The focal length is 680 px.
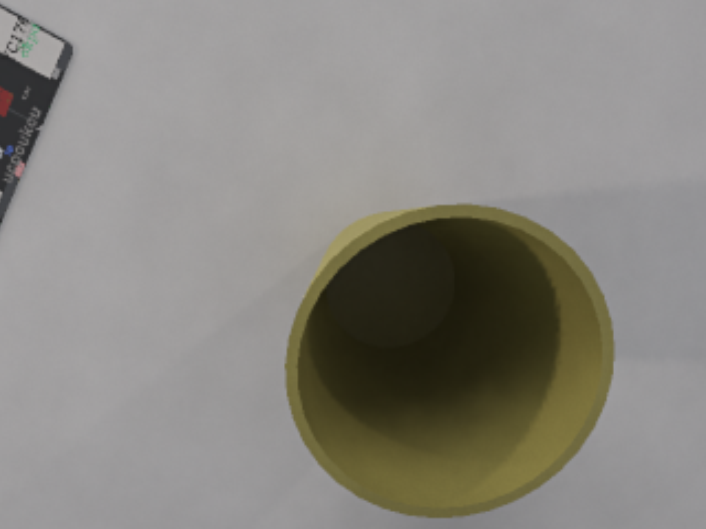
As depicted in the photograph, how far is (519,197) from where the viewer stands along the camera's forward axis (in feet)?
0.898

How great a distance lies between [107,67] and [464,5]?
13.2cm

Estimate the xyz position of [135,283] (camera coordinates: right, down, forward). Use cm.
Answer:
(-8.7, 0.7, 26.6)

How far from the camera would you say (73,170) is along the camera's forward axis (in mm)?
256

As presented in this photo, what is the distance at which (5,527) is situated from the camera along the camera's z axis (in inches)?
10.95

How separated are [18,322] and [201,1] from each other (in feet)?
0.467

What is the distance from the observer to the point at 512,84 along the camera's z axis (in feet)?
0.873

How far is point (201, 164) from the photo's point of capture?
0.260 metres

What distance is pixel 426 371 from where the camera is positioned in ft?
0.821

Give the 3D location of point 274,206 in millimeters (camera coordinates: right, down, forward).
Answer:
(-31, -22, 265)

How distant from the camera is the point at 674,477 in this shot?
302 millimetres

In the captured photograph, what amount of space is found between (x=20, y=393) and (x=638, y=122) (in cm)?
26.8

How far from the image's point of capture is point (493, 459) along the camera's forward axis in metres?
0.190

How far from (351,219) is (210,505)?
138mm
